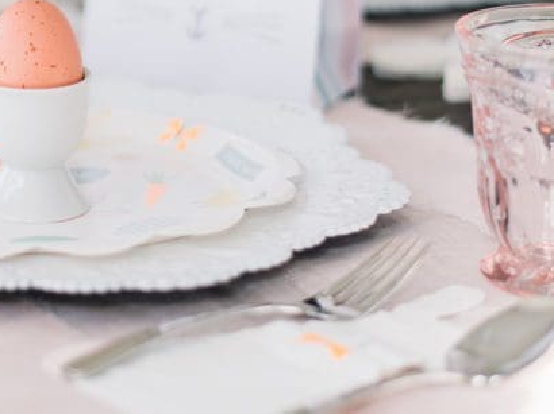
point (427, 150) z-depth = 113 cm.
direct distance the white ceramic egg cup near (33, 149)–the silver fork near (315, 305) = 14 cm.
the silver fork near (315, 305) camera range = 93 cm.
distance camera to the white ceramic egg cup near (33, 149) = 101 cm.
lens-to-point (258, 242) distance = 97 cm.
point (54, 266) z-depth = 96 cm.
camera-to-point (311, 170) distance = 106 cm.
